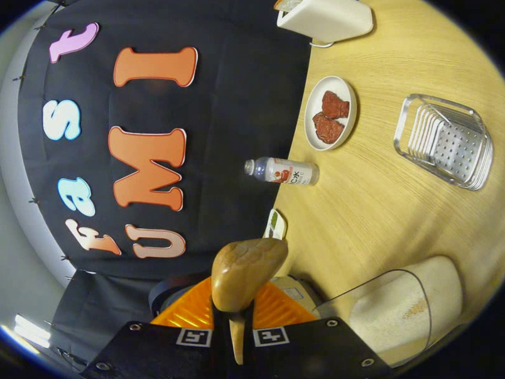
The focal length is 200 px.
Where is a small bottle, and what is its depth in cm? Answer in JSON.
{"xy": [283, 171], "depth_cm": 46.8}
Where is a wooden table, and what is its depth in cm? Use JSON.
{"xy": [379, 210], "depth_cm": 27.6}
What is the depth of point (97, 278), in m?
0.946
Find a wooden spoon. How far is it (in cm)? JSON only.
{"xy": [245, 271], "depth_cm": 8.5}
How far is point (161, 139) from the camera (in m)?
0.661
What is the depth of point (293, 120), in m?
0.652
